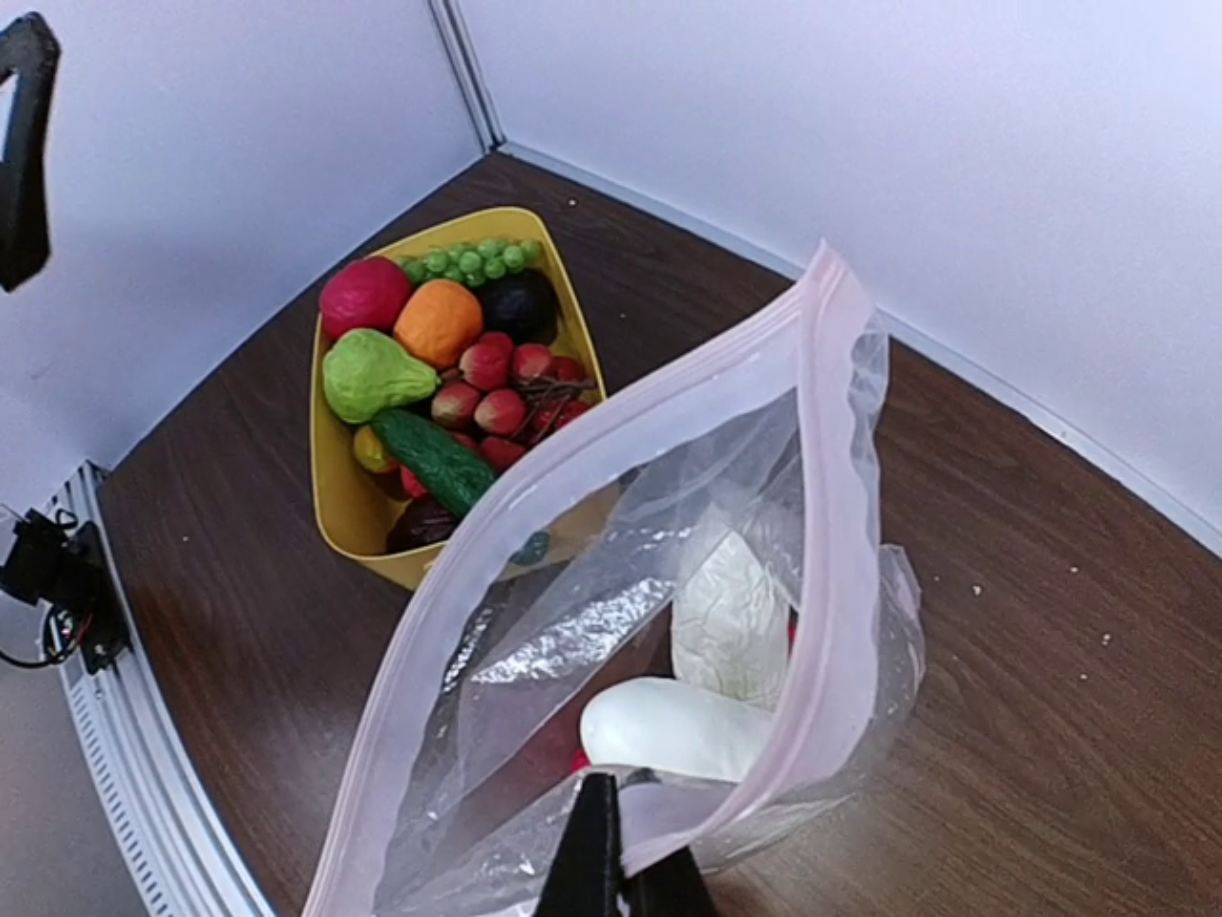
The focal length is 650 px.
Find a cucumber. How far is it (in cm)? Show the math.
Pixel: (455, 476)
Edges: (413, 472), (450, 435)
Apparent span = √((450 − 413)² + (472 − 435)²) = 52 px
True span ≈ 3.6 cm
Depth = focal length × true span / apparent span = 650 × 3.6 / 52 = 45.0 cm
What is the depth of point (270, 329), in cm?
70.6
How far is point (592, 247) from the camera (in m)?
0.667
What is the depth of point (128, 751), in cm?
43.8
